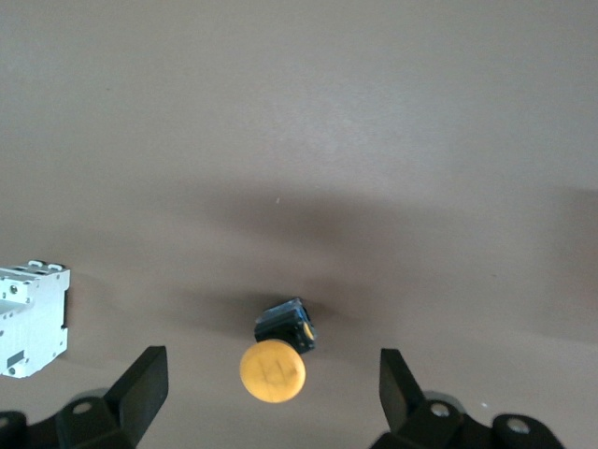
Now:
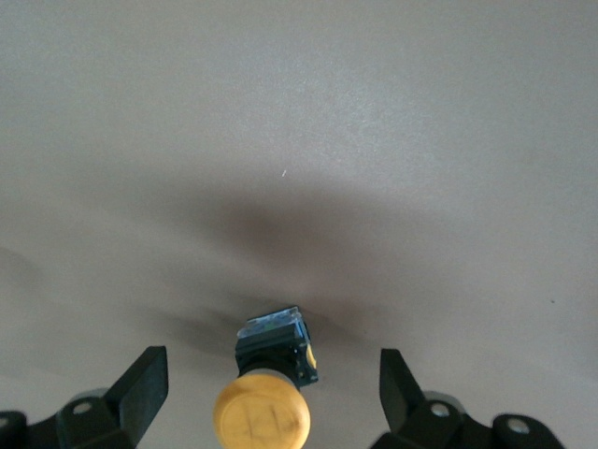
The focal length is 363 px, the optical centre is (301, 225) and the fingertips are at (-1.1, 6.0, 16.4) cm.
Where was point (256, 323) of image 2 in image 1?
[269, 312]
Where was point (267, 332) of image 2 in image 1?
[276, 317]
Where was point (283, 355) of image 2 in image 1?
[286, 330]
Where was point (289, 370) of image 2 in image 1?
[290, 340]
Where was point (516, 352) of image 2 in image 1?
[476, 320]
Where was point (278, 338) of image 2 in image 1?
[283, 319]
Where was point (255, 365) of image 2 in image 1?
[267, 337]
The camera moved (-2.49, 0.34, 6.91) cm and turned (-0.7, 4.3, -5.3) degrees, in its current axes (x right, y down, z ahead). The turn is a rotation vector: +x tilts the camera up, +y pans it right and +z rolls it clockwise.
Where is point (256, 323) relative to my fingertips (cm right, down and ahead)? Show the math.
Same point in image 1: (269, 312)
Lens distortion: small
Corrected for the turn = (269, 312) rotated by (0.7, -4.3, 5.3) degrees = (234, 304)
Parallax in x = 234 - 256 = -22 px
Pixels from centre = 234 - 301 = -67 px
Depth = (focal length × move right - pixels from centre × move ahead) / parallax = (363 × (-2.49) - (-67) × 6.91) / (-22) = (-903.87 - (-462.97)) / (-22) = -440.9 / (-22) = 20.0 cm
Right of the camera = (x - centre x) × depth / focal length = (256 - 301) × 20.0 / 363 = -2.5 cm
Down from the camera = (y - centre y) × depth / focal length = (323 - 225) × 20.0 / 363 = 5.4 cm
Offset = (right, down, depth) - fingertips = (-2.5, 5.4, 20.0) - (-1.1, 6.0, 16.4) = (-1.4, -0.6, 3.6) cm
If I closed now, would that point be between the fingertips? no
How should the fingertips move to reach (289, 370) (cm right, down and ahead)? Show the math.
Same point in image 1: (290, 340)
Lens distortion: small
Corrected for the turn = (290, 340) rotated by (0.7, -4.3, 5.3) degrees = (252, 333)
Parallax in x = 252 - 289 = -37 px
Pixels from centre = 252 - 301 = -49 px
Depth = (focal length × move right - pixels from centre × move ahead) / parallax = (363 × (-2.49) - (-49) × 6.91) / (-37) = (-903.87 - (-338.59)) / (-37) = -565.28 / (-37) = 15.3 cm
Right of the camera = (x - centre x) × depth / focal length = (289 - 301) × 15.3 / 363 = -0.5 cm
Down from the camera = (y - centre y) × depth / focal length = (370 - 225) × 15.3 / 363 = 6.1 cm
Offset = (right, down, depth) - fingertips = (-0.5, 6.1, 15.3) - (-1.1, 6.0, 16.4) = (0.6, 0.1, -1.1) cm
If I closed now, would that point be between the fingertips? yes
